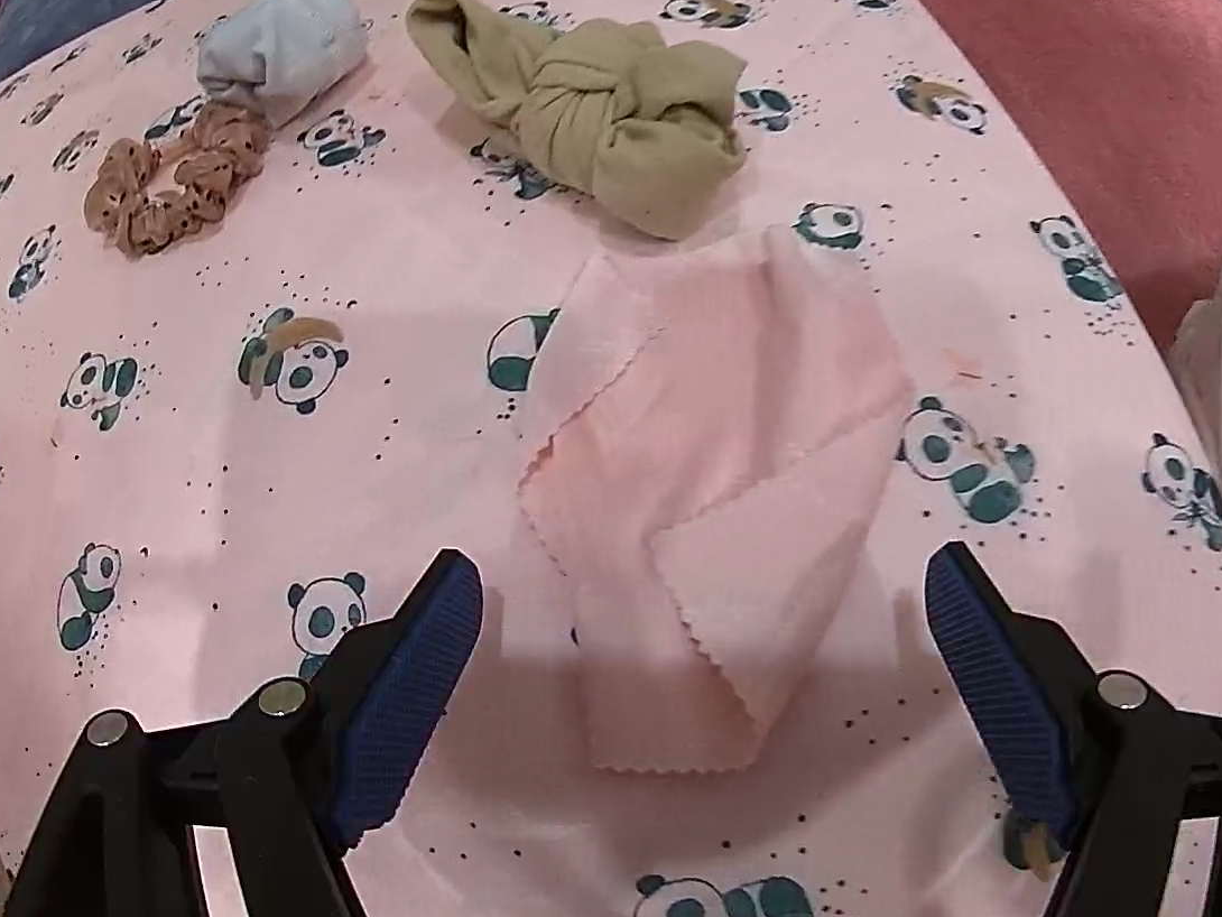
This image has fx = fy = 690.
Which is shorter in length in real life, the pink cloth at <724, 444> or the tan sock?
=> the tan sock
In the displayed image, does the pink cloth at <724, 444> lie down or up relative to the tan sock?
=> down
